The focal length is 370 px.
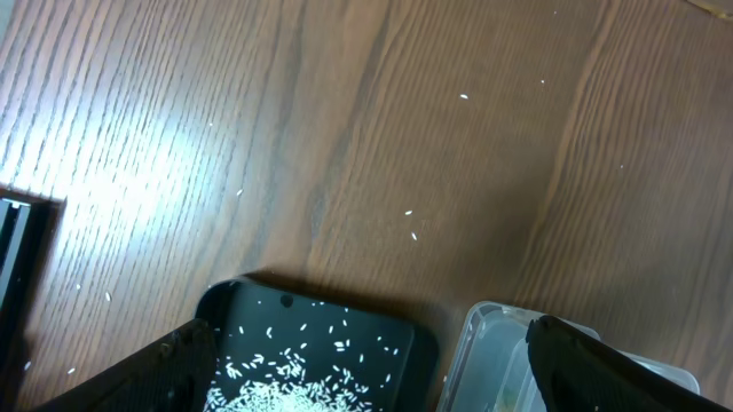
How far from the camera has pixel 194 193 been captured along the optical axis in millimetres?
297

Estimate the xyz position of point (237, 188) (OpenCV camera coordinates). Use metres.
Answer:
(-0.107, -0.015, 0.303)

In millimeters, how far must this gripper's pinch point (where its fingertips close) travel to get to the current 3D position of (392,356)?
255

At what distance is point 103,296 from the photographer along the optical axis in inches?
11.42

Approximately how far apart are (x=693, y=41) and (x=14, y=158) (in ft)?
2.00

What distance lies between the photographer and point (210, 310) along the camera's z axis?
0.30 meters

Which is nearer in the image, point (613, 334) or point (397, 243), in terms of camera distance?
point (397, 243)

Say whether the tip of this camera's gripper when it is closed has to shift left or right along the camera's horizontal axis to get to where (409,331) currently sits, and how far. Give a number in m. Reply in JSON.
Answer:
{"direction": "right", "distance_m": 0.037}

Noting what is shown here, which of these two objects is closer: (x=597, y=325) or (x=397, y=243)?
(x=397, y=243)

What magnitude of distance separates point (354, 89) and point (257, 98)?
0.08 m

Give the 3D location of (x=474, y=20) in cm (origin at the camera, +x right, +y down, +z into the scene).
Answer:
(9.4, -16.7, 32.9)

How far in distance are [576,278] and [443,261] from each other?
0.14 metres

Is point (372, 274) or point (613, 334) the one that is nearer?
point (372, 274)

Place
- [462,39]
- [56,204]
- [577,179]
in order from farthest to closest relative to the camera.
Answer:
[577,179] → [462,39] → [56,204]

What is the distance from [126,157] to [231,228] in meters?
0.10

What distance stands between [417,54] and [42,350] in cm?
38.4

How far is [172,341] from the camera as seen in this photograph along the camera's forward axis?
7.8cm

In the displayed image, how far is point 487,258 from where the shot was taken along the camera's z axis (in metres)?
0.34

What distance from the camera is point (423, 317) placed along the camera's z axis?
33.5 cm

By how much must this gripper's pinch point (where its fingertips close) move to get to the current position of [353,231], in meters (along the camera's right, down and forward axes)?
(-0.013, -0.013, 0.226)

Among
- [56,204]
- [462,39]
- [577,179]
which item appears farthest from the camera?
[577,179]

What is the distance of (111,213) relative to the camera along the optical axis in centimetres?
28.8

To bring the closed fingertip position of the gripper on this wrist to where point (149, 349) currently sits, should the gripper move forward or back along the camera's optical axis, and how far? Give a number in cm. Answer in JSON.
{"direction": "back", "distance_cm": 2.2}

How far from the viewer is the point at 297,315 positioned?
0.31m

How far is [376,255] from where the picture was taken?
0.33 metres

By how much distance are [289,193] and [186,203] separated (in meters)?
0.08

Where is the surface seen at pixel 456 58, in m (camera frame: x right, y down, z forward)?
(0.077, -0.131, 0.328)
